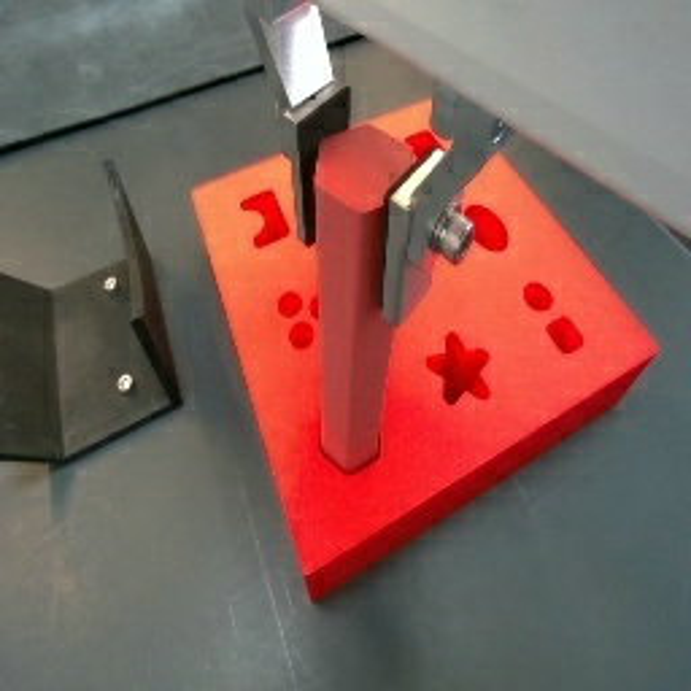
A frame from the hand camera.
[INFO] lens-to-spot at x=360, y=589 distance: 23.5 centimeters.
[INFO] lens-to-rod at x=360, y=327 distance: 14.8 centimeters.
[INFO] lens-to-spot at x=106, y=462 distance: 27.0 centimeters.
[INFO] lens-to-spot at x=144, y=303 distance: 24.7 centimeters.
[INFO] lens-to-spot at x=605, y=605 distance: 23.0 centimeters.
[INFO] lens-to-spot at x=462, y=595 distance: 23.4 centimeters.
[INFO] depth reading for the spot at x=130, y=581: 23.8 centimeters.
